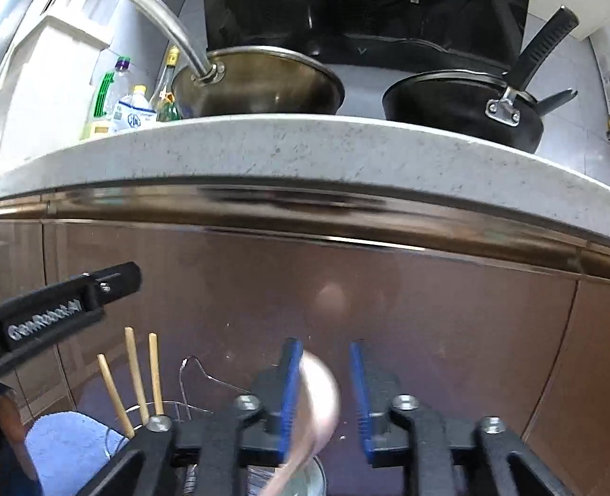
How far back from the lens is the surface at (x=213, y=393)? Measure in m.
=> Depth: 0.220 meters.
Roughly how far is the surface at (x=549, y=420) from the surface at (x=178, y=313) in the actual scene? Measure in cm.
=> It comes to 37.5 centimeters.
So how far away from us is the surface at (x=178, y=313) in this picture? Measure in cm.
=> Depth: 21.8 centimeters.
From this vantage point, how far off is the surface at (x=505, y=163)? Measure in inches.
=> 6.2 inches.
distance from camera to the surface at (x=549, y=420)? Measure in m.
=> The surface at (x=549, y=420) sits about 0.176 meters away.
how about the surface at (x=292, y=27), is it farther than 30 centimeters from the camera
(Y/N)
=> Y
